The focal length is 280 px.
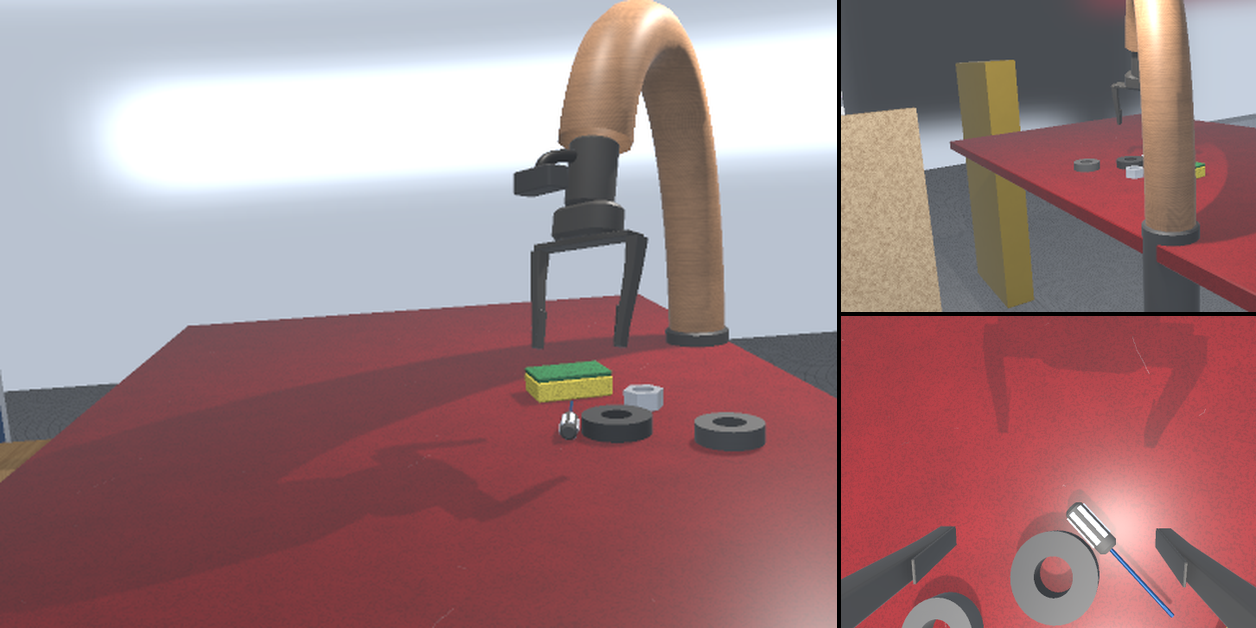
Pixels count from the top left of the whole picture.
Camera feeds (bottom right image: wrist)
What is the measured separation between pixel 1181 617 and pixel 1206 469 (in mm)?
121

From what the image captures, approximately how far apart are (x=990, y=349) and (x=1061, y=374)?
3.21 inches

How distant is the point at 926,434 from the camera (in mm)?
297

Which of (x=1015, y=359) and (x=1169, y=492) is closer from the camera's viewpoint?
(x=1169, y=492)

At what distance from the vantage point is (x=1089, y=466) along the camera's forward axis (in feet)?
0.823

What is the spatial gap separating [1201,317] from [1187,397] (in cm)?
8.0

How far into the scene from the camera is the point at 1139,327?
261 mm

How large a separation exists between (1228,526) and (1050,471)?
15.8 cm

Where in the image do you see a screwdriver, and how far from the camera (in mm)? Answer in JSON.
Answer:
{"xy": [1103, 540], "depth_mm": 219}

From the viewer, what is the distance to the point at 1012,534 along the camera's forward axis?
25.7 centimetres

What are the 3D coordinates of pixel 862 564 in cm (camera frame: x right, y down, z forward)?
(-18.0, 9.0, 28.9)

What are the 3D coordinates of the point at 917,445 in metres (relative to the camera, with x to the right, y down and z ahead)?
(-0.132, -0.027, 0.297)

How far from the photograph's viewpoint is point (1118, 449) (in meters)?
0.247

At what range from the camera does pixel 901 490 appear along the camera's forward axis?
0.959 ft

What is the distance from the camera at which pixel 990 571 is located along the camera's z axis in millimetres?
256

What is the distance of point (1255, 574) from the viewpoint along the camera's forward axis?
0.672 ft
